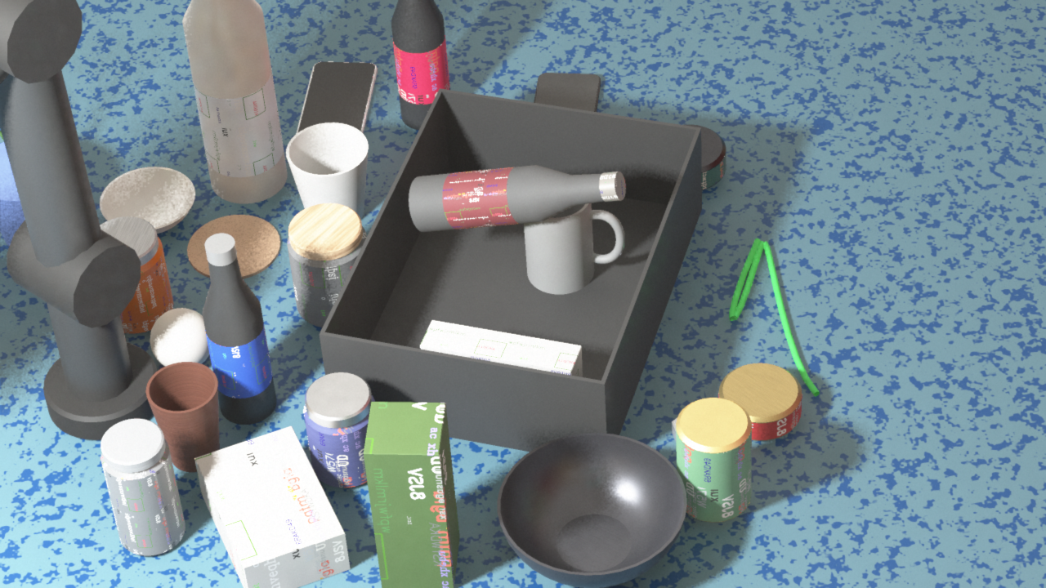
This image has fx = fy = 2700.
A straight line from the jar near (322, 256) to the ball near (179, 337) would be 17 cm long.
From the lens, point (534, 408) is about 273 cm away.
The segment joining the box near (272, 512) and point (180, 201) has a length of 54 cm.
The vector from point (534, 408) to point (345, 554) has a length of 24 cm.
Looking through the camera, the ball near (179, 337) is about 284 cm away.
